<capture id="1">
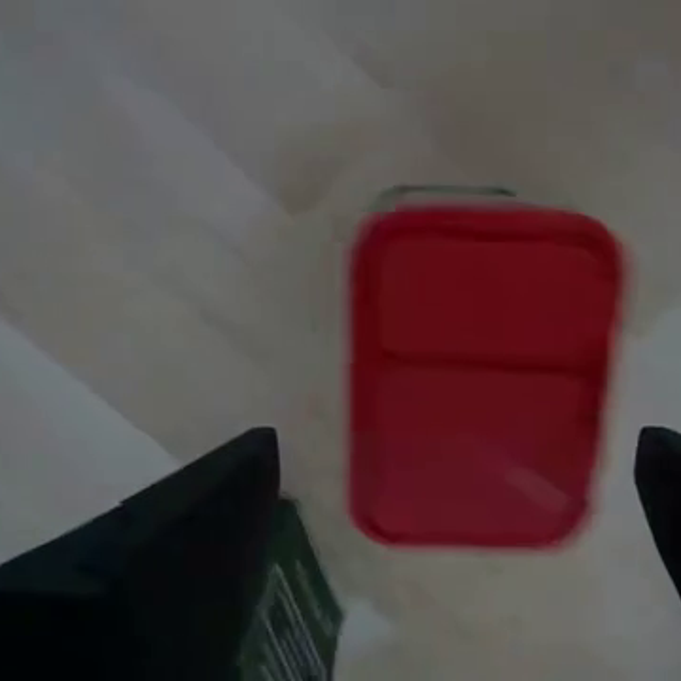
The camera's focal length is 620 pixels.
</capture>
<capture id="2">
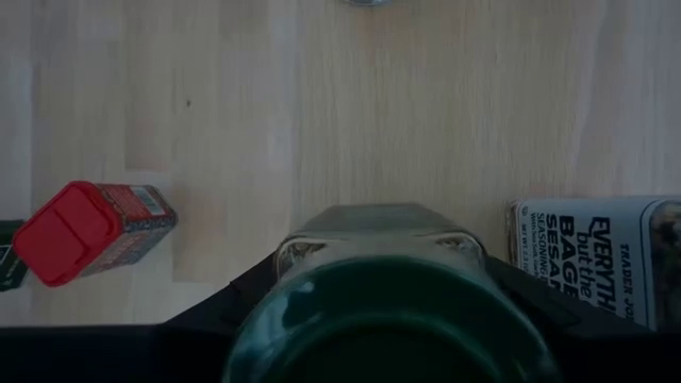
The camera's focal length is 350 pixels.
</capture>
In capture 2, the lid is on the left.
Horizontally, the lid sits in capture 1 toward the right.
